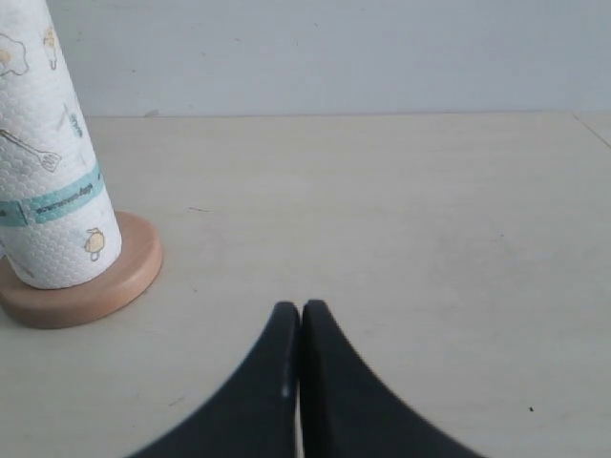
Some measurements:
point <395, 269> observed depth - 0.404 m
how much farther point <233, 279> is than point <238, 431> - 0.334 m
estimated depth of point <255, 122> - 0.669 m
